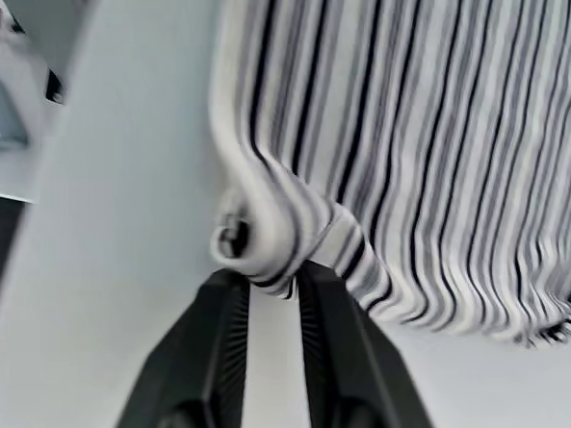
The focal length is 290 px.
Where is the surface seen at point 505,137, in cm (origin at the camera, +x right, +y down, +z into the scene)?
(10.0, -3.5, 13.6)

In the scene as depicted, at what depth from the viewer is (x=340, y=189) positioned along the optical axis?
0.114 metres

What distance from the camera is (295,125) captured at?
0.105 meters

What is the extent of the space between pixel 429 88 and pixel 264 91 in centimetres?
6.8

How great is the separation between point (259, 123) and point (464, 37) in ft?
0.298

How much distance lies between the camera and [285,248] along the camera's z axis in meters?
0.087

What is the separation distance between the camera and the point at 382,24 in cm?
10.9

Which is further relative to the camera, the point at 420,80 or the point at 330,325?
the point at 420,80

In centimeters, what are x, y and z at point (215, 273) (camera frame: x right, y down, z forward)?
(-1.9, 1.6, 7.8)

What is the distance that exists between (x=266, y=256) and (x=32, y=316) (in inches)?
3.30

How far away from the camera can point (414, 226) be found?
5.04 inches

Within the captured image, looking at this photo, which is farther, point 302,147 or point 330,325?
point 302,147

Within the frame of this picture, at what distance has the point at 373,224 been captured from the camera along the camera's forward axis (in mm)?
120

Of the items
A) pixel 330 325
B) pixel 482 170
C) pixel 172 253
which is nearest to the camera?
pixel 330 325

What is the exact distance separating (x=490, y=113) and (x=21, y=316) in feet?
0.654

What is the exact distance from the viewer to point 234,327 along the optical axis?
6.7 cm

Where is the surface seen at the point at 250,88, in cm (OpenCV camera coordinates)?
(-1.1, -4.1, 9.8)

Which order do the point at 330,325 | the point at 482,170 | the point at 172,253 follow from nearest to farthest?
the point at 330,325 < the point at 172,253 < the point at 482,170

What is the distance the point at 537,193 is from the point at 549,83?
50mm

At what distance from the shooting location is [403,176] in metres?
0.123

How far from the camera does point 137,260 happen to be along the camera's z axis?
0.098 meters
